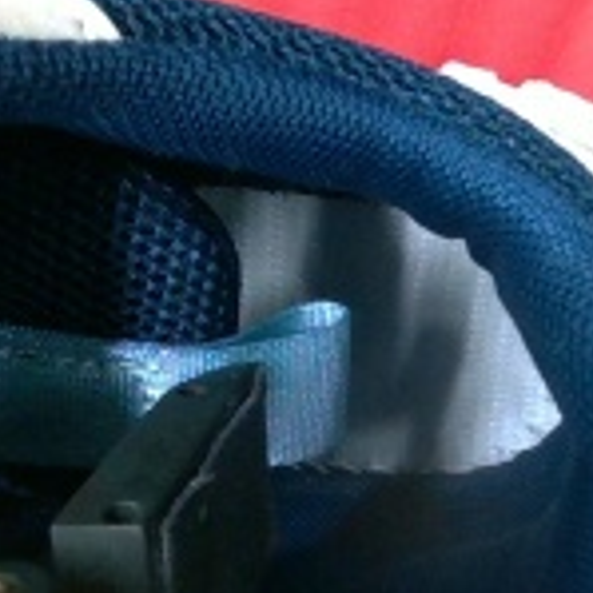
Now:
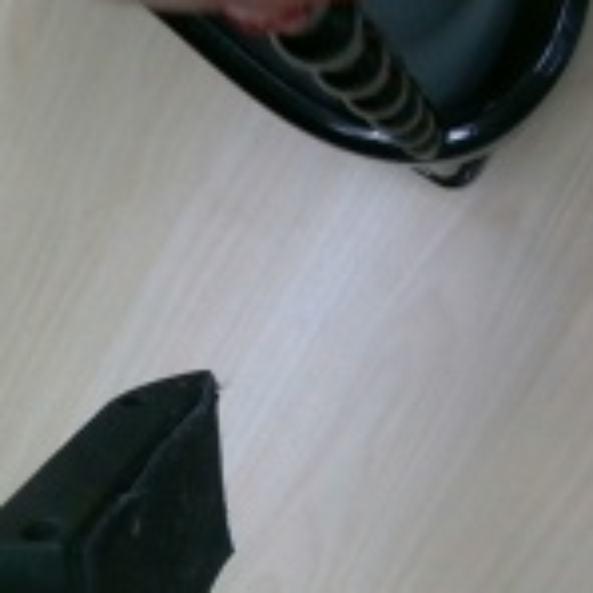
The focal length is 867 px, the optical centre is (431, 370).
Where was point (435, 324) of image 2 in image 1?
out of view
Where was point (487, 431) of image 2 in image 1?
out of view
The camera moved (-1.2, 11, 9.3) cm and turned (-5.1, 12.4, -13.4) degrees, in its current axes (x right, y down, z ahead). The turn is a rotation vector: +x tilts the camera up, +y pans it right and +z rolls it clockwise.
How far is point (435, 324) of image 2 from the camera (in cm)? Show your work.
Same point in image 1: out of view, so can't triangulate
Depth by eye ~ 40.9 cm
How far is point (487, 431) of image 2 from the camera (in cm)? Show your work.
Same point in image 1: out of view, so can't triangulate
Depth by eye ~ 41.6 cm
